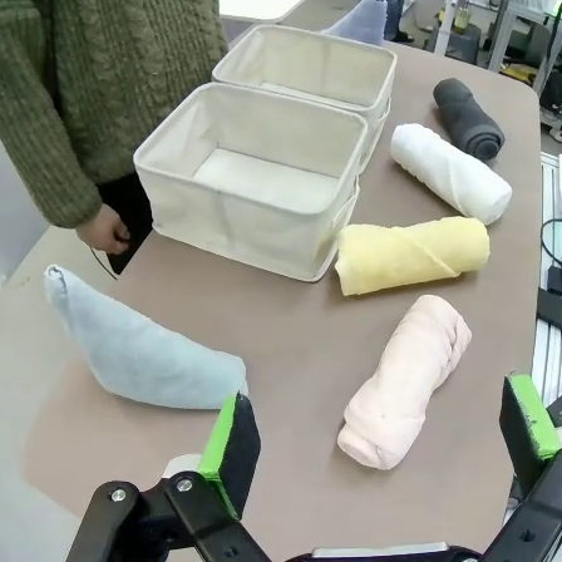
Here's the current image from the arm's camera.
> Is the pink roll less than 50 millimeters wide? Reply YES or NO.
NO
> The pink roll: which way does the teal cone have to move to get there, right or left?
right
